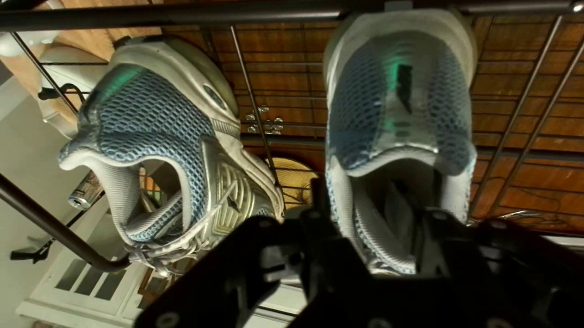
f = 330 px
I want to know how far pixel <55, 99> is from pixel <403, 140>. (Unit: inches)
33.2 inches
How far into the scene is pixel <244, 176>, counting from the camera? (Unit: inches)
11.4 inches
Estimate the distance between the camera and pixel <28, 149>. (Unit: inches)
70.9 inches
Distance from camera to pixel <447, 64>: does it exceed 4 inches?
yep
